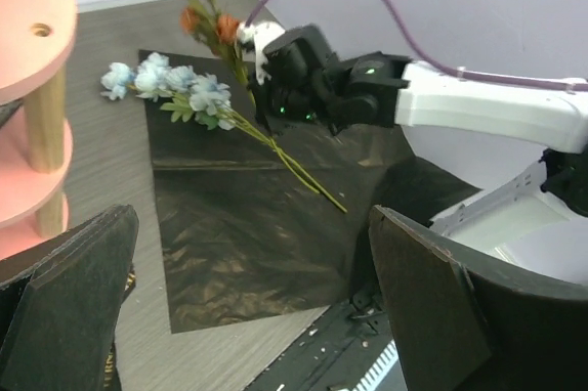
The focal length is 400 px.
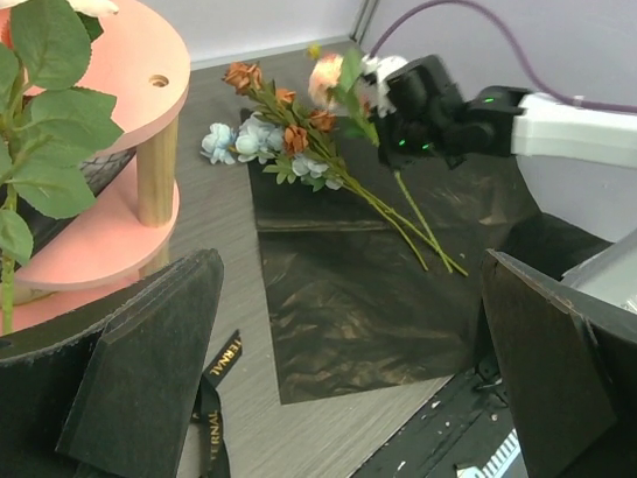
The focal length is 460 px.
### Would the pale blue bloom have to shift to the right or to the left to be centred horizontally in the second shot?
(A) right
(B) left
A

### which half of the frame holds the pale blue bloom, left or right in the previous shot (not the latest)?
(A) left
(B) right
A

